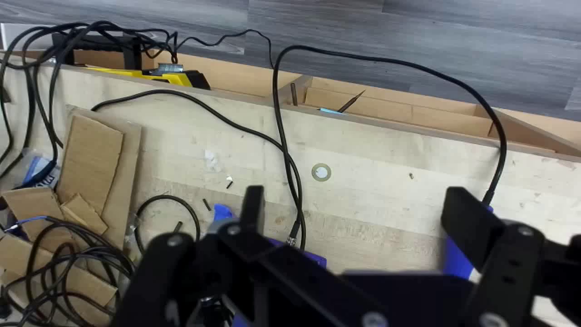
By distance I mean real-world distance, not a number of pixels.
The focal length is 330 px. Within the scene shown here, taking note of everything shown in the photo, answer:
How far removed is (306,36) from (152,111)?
0.941 meters

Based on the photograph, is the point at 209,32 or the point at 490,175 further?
the point at 209,32

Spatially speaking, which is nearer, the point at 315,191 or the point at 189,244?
the point at 189,244

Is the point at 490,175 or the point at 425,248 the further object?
the point at 425,248

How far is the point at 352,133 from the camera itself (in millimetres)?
431

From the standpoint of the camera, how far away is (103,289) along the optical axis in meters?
0.537

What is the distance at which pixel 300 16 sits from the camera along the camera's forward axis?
1.250 meters

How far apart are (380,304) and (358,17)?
130.2 centimetres

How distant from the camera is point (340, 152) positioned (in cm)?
44.2

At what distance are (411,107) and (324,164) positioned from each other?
2.254 ft

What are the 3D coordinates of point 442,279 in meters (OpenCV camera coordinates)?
(0.042, 0.033, 0.094)

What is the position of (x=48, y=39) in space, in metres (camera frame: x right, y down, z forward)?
(-0.395, -0.202, 0.539)

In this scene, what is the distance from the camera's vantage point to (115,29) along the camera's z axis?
59.1 cm

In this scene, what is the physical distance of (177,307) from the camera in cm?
8.8

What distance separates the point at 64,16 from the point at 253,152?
142.2 centimetres

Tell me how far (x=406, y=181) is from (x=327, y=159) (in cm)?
10.9

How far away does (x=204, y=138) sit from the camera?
0.467 meters

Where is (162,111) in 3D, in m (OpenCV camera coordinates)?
(-0.181, -0.075, 0.464)

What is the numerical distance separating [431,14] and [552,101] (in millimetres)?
551

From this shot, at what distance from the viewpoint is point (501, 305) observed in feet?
0.241

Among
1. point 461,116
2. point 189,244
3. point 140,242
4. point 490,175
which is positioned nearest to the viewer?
point 189,244

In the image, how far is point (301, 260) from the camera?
0.301 feet

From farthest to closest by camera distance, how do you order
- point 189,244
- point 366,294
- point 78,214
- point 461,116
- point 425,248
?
point 461,116 > point 78,214 > point 425,248 > point 189,244 > point 366,294
